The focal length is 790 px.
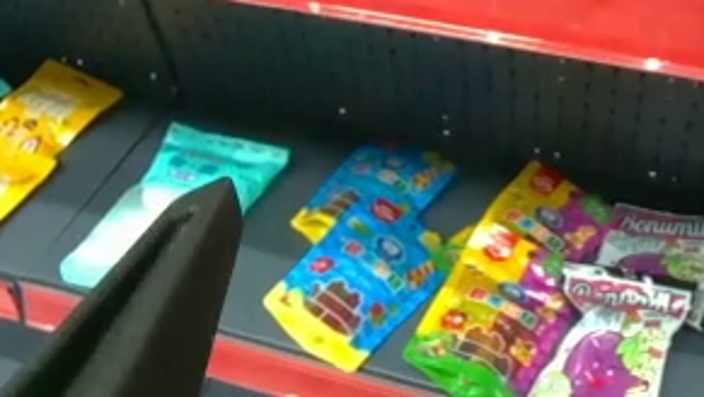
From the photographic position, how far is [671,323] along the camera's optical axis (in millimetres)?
622

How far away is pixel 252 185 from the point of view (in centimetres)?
81.2

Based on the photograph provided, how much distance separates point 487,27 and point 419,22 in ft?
0.101

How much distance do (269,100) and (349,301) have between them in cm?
30.3

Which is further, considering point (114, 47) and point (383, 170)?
point (114, 47)

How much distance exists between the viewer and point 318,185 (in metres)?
0.823

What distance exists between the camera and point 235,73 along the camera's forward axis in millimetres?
899

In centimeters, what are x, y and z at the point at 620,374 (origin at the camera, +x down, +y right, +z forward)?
(14.1, 21.5, 60.8)

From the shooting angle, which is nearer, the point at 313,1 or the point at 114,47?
the point at 313,1

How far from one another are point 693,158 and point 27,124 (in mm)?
697

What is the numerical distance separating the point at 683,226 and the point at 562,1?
0.463 metres

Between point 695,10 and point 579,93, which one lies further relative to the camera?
point 579,93

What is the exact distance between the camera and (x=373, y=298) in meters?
0.697

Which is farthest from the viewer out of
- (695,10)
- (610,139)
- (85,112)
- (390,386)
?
(85,112)

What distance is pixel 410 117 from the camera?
84.2 cm

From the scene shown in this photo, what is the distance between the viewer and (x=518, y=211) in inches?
29.28

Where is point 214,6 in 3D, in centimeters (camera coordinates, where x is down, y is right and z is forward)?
(-18.9, -13.2, 83.9)

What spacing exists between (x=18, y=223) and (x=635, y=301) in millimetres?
618

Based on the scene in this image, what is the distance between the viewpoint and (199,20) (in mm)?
867

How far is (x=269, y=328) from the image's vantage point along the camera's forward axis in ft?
2.340

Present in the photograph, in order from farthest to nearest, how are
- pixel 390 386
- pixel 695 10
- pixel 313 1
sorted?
pixel 390 386
pixel 313 1
pixel 695 10

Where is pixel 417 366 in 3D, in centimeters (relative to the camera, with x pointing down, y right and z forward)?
(14.0, 5.5, 65.5)

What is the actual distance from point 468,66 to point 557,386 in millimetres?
320
